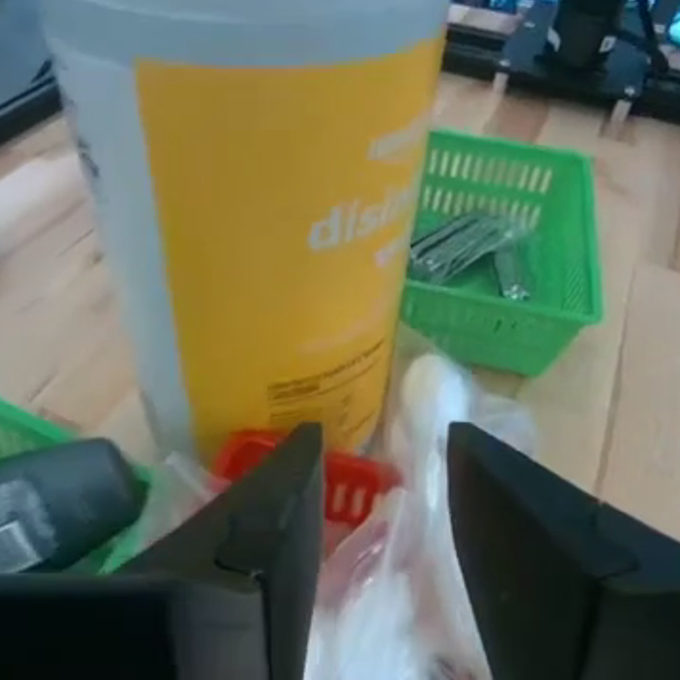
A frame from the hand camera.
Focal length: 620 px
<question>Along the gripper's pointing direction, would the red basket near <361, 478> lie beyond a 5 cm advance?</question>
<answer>yes</answer>
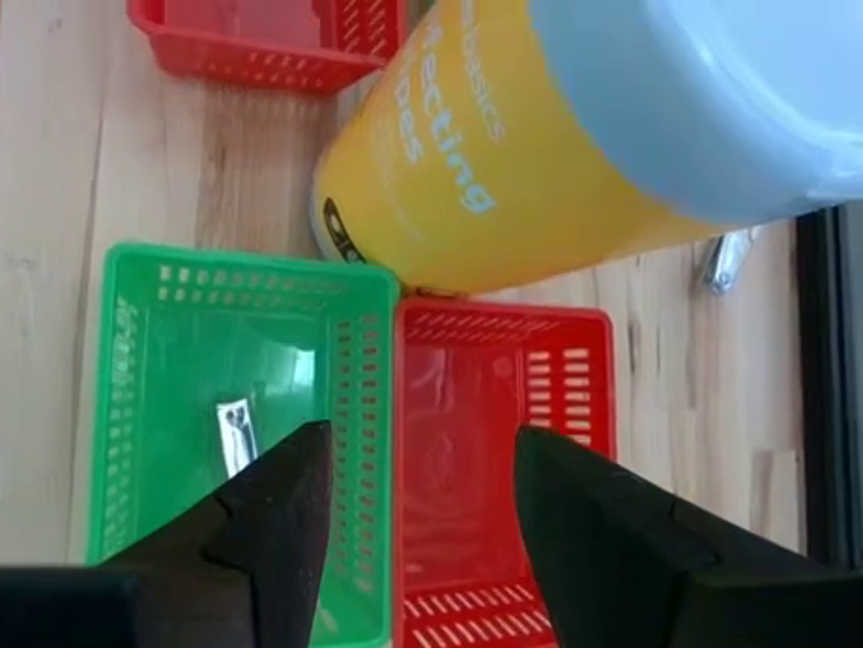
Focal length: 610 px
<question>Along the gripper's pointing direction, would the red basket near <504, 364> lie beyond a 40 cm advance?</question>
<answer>no</answer>
